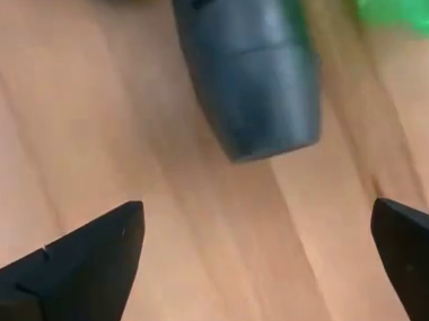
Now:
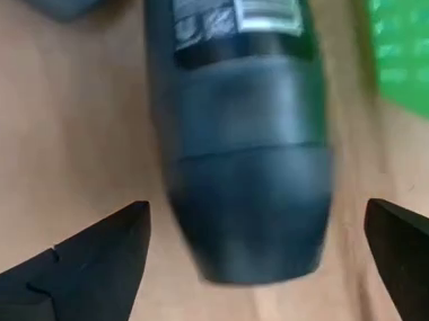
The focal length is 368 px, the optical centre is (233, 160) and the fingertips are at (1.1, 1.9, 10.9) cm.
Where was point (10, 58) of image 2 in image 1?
[83, 38]
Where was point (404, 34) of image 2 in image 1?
out of view
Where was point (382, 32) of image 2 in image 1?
out of view
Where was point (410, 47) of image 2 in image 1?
out of view
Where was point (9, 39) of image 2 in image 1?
[81, 25]
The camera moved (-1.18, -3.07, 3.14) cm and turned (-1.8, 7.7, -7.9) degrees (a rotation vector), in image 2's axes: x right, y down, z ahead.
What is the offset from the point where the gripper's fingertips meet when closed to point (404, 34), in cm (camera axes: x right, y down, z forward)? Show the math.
Match in image 1: out of view, so can't triangulate
Depth by eye ≈ 9.3 cm
Right of the camera = (x - centre x) × depth / focal length = (404 - 233) × 9.3 / 368 = 4.3 cm
Down from the camera = (y - centre y) × depth / focal length = (34 - 160) × 9.3 / 368 = -3.2 cm
From the fingertips = (right, down, depth) - fingertips = (4.3, -3.2, 9.3) - (1.1, 1.9, 10.9) = (3.2, -5.1, -1.6) cm
Between the fingers? no
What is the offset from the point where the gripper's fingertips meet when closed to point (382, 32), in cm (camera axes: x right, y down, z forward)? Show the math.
Match in image 1: out of view, so can't triangulate
Depth by eye ≈ 10.9 cm
Right of the camera = (x - centre x) × depth / focal length = (382 - 233) × 10.9 / 368 = 4.4 cm
Down from the camera = (y - centre y) × depth / focal length = (32 - 160) × 10.9 / 368 = -3.8 cm
From the fingertips = (right, down, depth) - fingertips = (4.4, -3.8, 10.9) - (1.1, 1.9, 10.9) = (3.3, -5.7, 0.0) cm
Between the fingers? no
